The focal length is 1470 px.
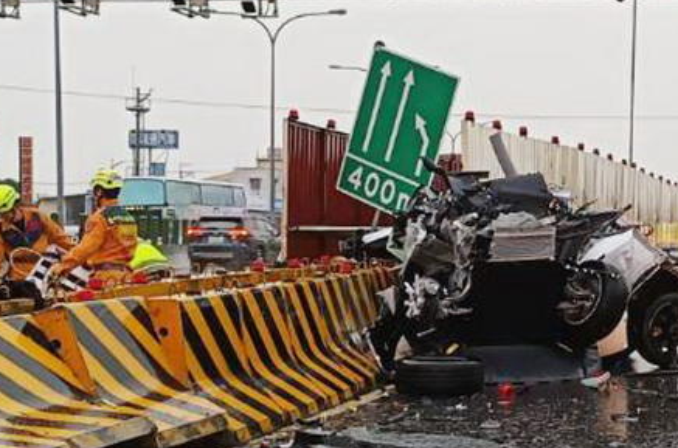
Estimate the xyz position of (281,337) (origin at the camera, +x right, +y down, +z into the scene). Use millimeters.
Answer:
(-466, 919, 11960)

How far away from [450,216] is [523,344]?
1.56m

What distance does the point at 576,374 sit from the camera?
1341 centimetres

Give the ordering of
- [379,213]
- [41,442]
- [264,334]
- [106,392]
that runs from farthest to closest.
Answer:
[379,213]
[264,334]
[106,392]
[41,442]

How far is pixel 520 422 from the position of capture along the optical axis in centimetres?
1059

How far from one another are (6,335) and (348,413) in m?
3.47

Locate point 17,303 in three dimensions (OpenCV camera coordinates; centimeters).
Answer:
(-204, 50, 931)

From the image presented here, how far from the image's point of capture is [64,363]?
29.0 feet

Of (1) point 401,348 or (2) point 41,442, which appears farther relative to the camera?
(1) point 401,348

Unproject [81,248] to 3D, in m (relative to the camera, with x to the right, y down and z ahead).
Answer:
(-2.15, 0.21, 12.27)

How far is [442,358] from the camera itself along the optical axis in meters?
12.4

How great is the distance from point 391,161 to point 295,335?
444cm

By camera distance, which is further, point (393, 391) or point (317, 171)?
point (317, 171)

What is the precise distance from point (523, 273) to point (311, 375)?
2.32 meters

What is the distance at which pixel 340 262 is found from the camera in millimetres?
15732

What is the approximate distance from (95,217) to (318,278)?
2.37 metres

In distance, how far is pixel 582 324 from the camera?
13.3 m

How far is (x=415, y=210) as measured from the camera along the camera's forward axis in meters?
13.5

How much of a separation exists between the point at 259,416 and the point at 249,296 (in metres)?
1.45

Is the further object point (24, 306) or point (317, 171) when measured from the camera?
point (317, 171)

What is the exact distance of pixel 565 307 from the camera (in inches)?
524

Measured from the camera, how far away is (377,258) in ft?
55.2

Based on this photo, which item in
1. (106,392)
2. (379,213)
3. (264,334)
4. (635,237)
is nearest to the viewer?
(106,392)
